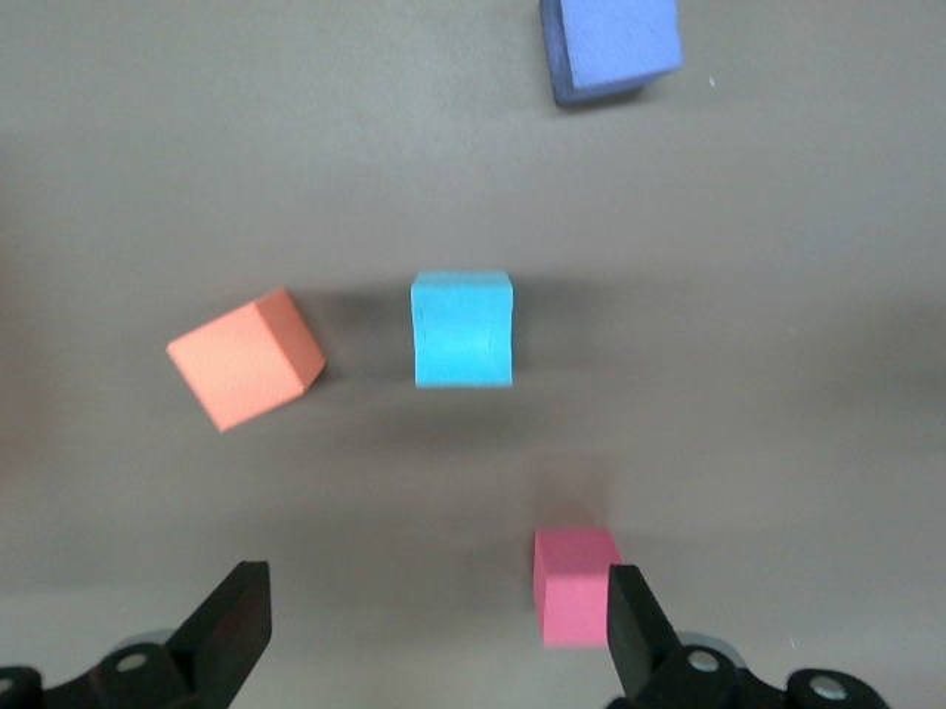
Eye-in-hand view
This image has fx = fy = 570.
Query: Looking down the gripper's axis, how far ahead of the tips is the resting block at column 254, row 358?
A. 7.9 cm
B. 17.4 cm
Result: B
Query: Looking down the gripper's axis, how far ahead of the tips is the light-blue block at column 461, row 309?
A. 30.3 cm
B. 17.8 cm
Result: B
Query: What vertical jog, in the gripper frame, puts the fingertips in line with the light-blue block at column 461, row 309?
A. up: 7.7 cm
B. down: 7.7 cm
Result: A
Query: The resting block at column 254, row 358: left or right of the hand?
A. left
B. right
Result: A
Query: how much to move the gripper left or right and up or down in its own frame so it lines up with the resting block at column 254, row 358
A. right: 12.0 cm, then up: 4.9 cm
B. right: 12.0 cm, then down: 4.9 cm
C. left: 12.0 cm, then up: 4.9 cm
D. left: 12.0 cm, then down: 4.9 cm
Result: C
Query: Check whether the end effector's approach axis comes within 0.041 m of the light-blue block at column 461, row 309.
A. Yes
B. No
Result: B
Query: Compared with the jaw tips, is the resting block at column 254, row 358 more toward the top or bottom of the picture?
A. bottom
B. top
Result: B
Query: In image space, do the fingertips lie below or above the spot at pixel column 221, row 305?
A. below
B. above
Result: A
